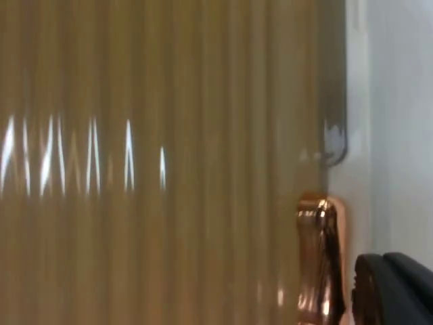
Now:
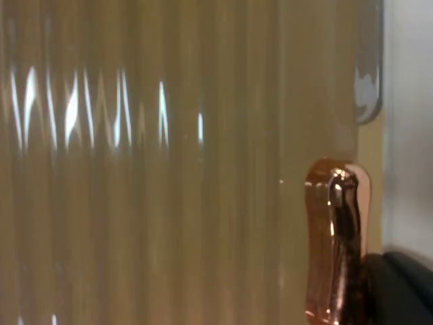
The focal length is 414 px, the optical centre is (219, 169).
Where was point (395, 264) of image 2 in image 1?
on the gripper
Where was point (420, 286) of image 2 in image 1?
on the gripper
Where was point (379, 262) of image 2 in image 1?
on the gripper
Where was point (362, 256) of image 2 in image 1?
on the gripper
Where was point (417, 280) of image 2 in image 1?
on the gripper
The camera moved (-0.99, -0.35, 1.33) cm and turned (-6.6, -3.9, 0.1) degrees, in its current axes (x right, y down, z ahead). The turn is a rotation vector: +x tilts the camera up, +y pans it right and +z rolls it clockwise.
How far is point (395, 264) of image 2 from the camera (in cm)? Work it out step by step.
In image 1: it moves with the camera, so can't triangulate
Depth ≈ 10.9 cm
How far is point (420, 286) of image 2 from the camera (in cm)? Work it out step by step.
In image 1: it moves with the camera, so can't triangulate
Depth ≈ 9.8 cm
